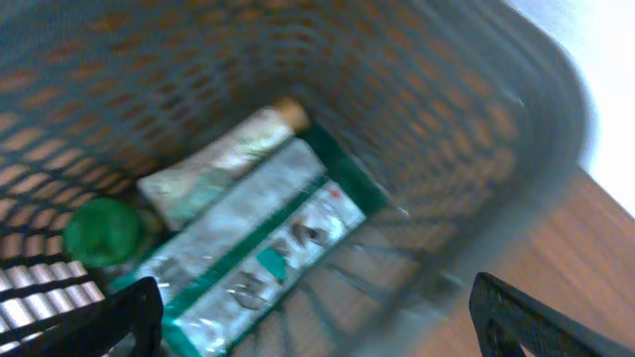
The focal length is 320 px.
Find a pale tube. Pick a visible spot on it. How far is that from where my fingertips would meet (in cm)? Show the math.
Where the fingertips would meet: at (314, 293), depth ≈ 9.5 cm
Pale tube: at (214, 163), depth ≈ 38.6 cm
Ahead = object depth − fingertip depth = 38.6 − 9.5 = 29.1 cm
Right of the fingertips ≈ -12.3 cm
Down from the fingertips ≈ -5.3 cm
Total distance = √(ahead² + right² + down²) = √(29.1² + (-12.3)² + (-5.3)²) = 32.0 cm
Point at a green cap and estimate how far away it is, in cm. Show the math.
Pixel: (102, 230)
Edges: (71, 217), (138, 250)
Size in the image = √((138 − 71)² + (250 − 217)²) = 75 px
True size ≈ 6.9 cm
Depth = focal length × true size / size in the image = 320 × 6.9 / 75 = 29.4 cm
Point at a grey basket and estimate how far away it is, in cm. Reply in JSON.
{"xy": [447, 118], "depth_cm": 28.3}
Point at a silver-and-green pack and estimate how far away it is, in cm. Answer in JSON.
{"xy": [257, 247], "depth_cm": 38.3}
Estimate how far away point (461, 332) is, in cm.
42.5
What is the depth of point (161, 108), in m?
0.321
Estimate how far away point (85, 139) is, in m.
0.286
